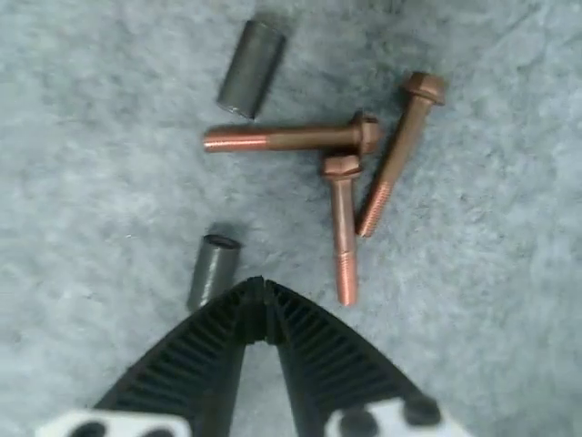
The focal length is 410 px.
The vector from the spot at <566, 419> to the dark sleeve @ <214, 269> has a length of 0.232 m.
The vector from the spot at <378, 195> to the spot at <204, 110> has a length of 0.085 m.
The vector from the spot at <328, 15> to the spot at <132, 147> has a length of 0.100 m.
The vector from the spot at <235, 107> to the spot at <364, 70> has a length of 0.060 m.
